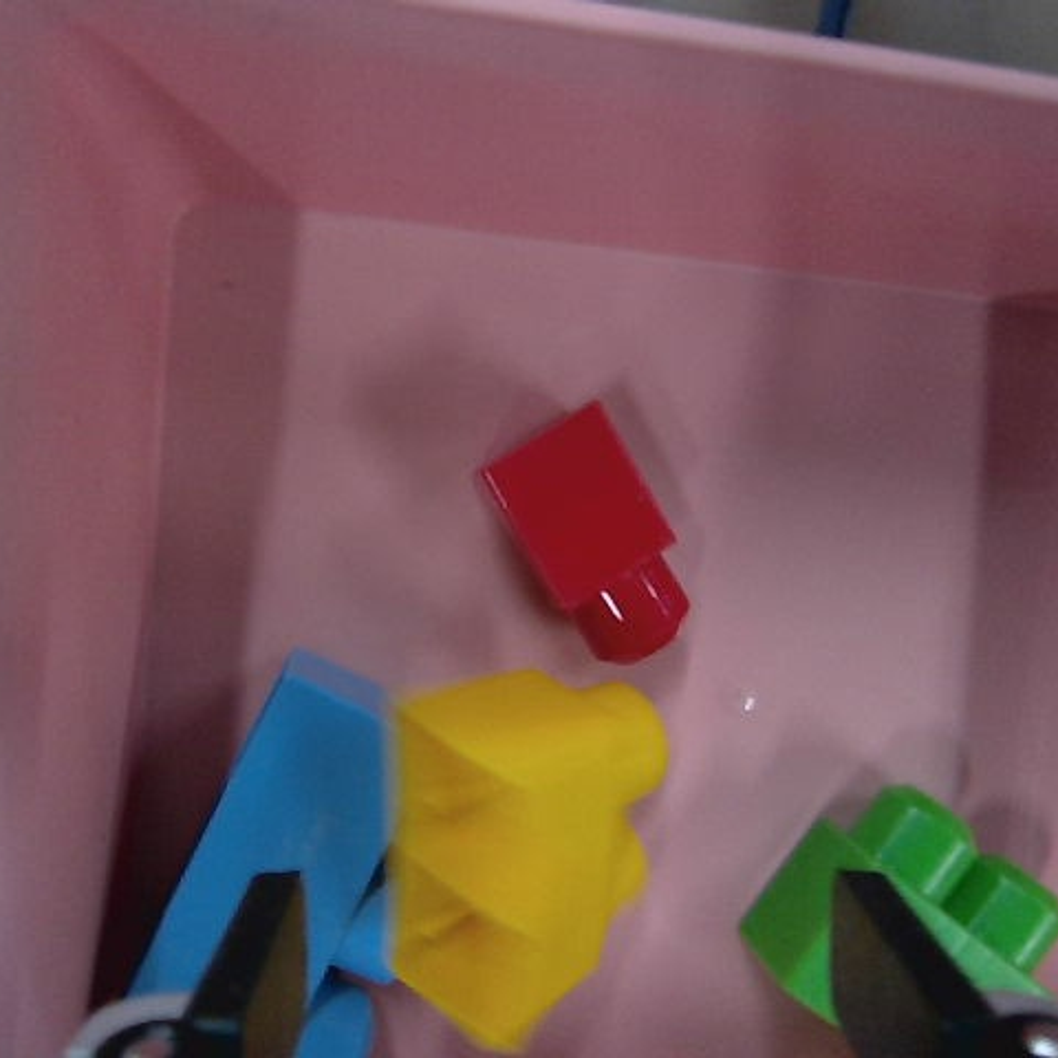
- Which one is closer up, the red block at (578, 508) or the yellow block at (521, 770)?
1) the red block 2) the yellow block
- 2)
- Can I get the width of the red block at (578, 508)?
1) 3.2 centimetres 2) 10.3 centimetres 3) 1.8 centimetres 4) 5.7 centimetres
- 1)
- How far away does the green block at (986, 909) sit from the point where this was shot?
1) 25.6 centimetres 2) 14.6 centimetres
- 1)
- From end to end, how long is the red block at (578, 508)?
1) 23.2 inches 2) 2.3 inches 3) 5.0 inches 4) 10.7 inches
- 2)
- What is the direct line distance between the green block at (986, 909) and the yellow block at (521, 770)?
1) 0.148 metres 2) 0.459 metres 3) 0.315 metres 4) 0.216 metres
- 1)
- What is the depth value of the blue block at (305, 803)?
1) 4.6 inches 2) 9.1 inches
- 2)
